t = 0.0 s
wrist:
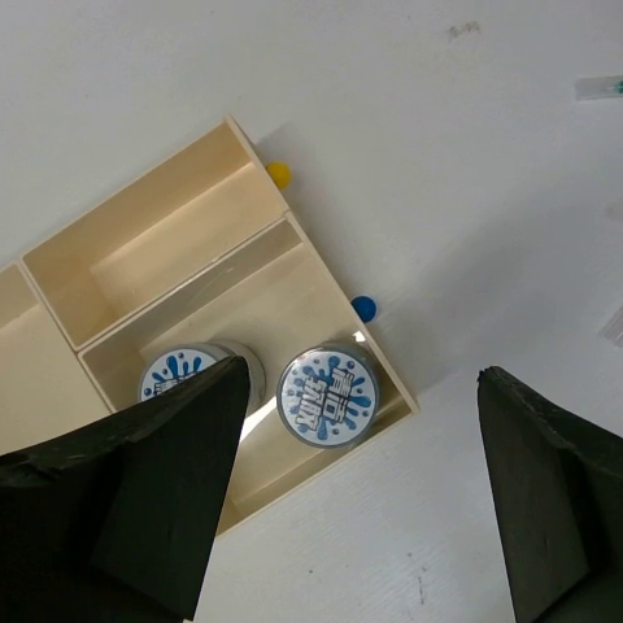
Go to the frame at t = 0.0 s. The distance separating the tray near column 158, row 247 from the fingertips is 30.1 centimeters.
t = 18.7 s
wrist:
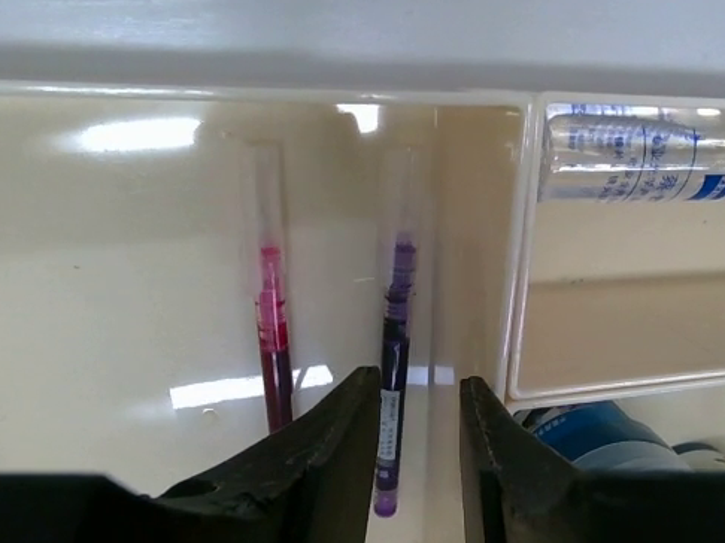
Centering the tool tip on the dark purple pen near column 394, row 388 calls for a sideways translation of 1.1 centimeters left.
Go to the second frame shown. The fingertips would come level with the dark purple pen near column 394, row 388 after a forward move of 3.3 centimeters.
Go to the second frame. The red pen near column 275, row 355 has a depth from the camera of 20.0 centimeters.
